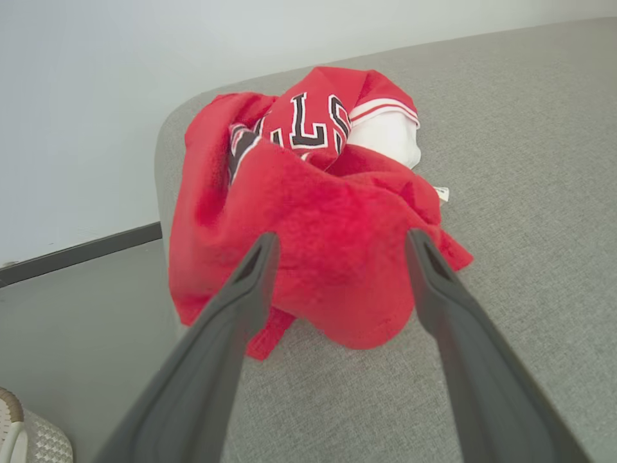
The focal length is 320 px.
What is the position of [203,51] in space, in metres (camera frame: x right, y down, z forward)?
(-0.147, -0.253, 0.449)

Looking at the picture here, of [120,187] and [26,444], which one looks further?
[120,187]

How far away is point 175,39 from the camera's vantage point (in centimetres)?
42.8

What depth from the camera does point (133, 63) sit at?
43.7 centimetres

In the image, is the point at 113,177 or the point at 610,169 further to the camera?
the point at 113,177

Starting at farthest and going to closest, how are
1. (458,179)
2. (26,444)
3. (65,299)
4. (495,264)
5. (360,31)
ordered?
(65,299), (360,31), (26,444), (458,179), (495,264)

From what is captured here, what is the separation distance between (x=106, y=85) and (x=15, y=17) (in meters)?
0.114

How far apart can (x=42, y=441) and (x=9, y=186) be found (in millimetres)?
402

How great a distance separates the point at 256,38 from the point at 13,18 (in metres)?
0.287

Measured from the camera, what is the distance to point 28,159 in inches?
19.45

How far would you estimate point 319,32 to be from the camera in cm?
46.7

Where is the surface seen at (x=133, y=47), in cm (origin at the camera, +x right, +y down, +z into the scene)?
(-23.1, -24.3, 42.1)

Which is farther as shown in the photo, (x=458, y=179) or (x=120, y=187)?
(x=120, y=187)

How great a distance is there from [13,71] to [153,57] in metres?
0.172

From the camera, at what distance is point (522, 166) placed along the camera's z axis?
10.36 inches

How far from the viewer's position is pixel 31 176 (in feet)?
1.699

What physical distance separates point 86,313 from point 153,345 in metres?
0.139

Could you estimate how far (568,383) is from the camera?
155mm

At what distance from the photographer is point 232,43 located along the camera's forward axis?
1.476 ft

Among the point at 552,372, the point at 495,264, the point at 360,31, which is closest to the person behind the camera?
the point at 552,372

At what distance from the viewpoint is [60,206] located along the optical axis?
0.576 m

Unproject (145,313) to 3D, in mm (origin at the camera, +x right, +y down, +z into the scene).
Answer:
(-263, 133, 527)

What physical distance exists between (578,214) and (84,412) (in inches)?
24.22
